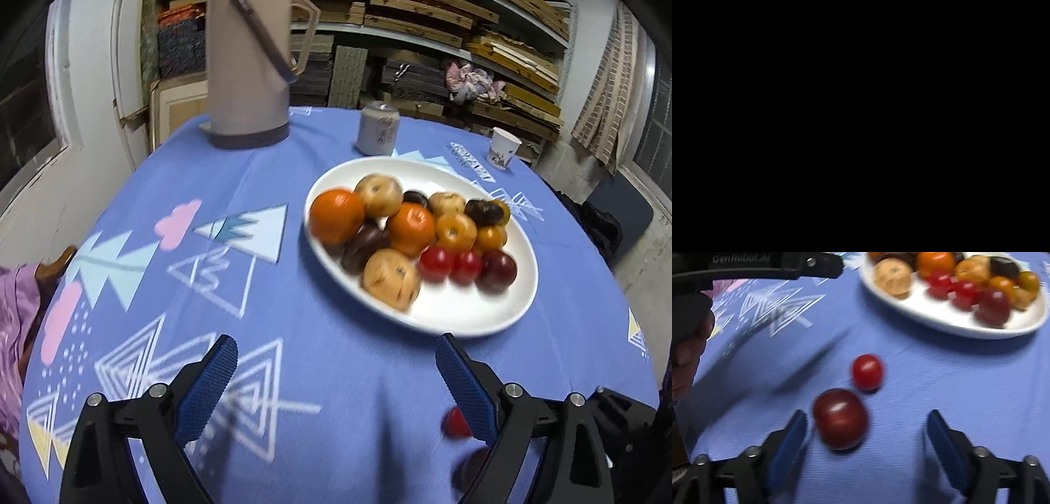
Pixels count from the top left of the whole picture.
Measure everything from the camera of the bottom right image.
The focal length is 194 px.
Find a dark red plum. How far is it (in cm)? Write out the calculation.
Pixel: (841, 419)
Endpoints: (815, 426), (867, 411)
Size in pixels = sqrt((867 - 815)^2 + (426 - 411)^2) = 54 px
Actual size: about 3.3 cm
Depth = focal length * actual size / size in pixels = 194 * 3.3 / 54 = 11.9 cm
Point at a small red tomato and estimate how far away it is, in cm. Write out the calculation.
Pixel: (868, 372)
Endpoints: (868, 354), (868, 393)
Size in pixels = 393 - 354 = 39 px
Actual size: about 3.0 cm
Depth = focal length * actual size / size in pixels = 194 * 3.0 / 39 = 14.9 cm
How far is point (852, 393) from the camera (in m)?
0.124
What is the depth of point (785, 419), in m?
0.145
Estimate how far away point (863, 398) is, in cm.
15.1
